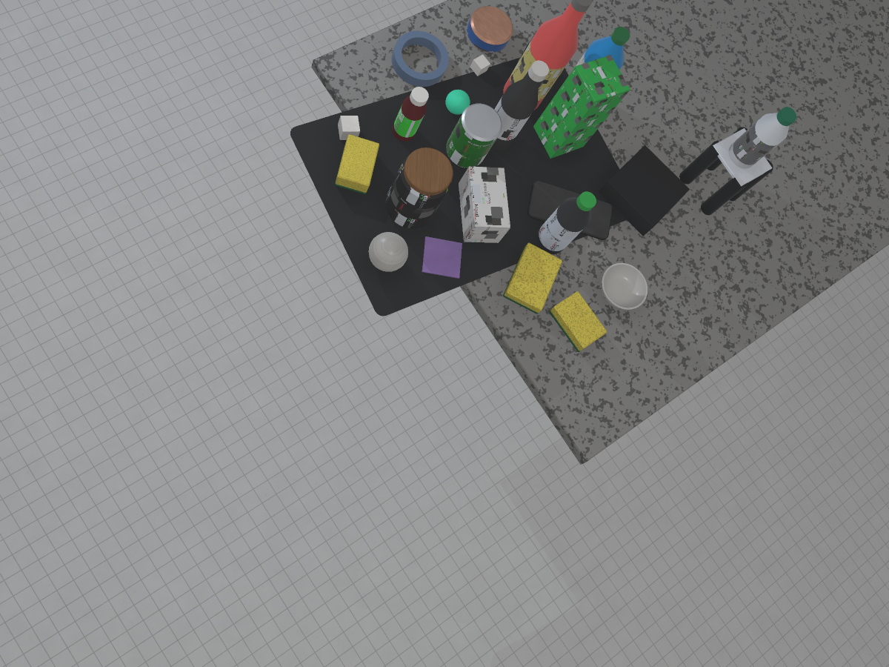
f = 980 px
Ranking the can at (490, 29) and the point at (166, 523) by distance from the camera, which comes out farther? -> the point at (166, 523)
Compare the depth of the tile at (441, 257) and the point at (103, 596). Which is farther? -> the point at (103, 596)
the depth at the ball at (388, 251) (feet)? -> 5.4 ft
